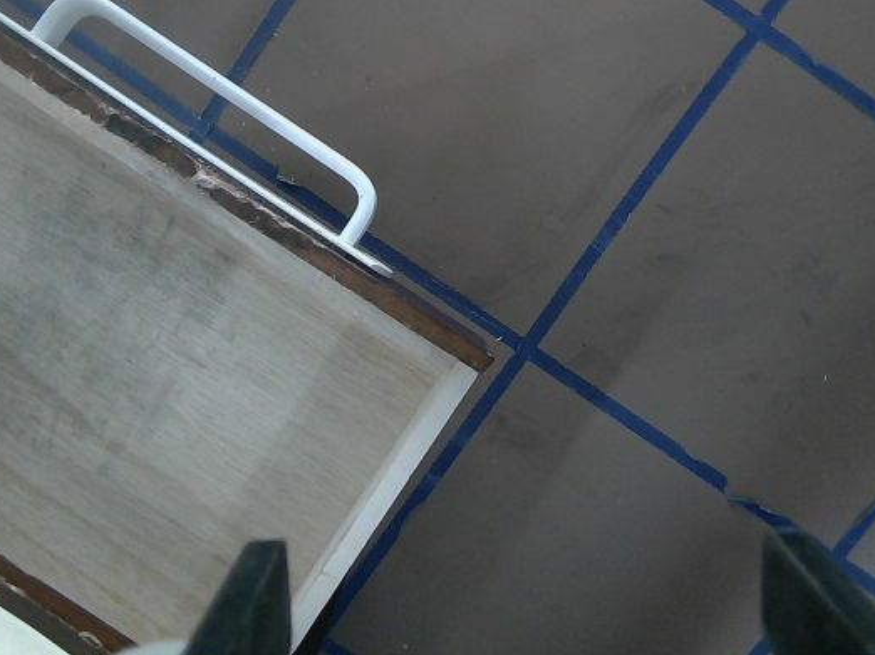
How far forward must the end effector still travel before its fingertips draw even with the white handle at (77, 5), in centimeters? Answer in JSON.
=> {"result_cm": 18.6}
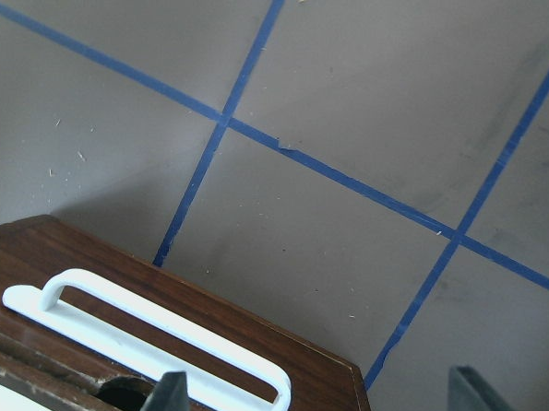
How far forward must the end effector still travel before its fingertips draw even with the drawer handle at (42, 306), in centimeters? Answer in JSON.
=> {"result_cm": 9.6}
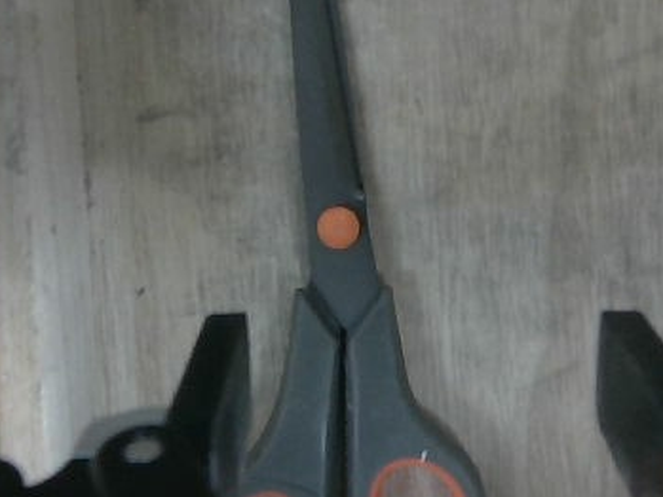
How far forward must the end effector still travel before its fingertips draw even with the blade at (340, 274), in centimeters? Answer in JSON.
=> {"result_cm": 4.7}
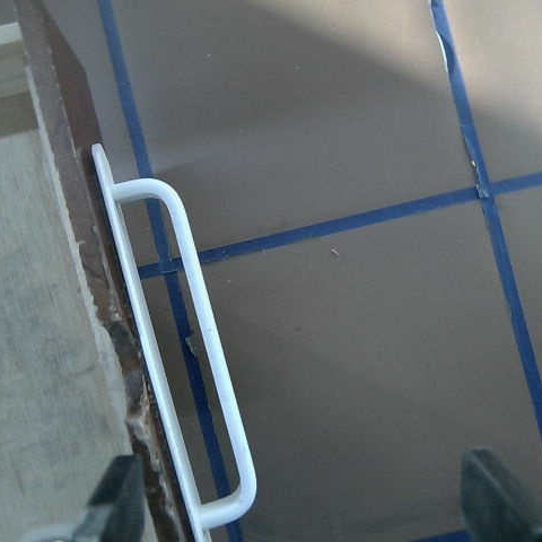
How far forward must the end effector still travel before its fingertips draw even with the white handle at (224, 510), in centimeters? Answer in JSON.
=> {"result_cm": 7.6}
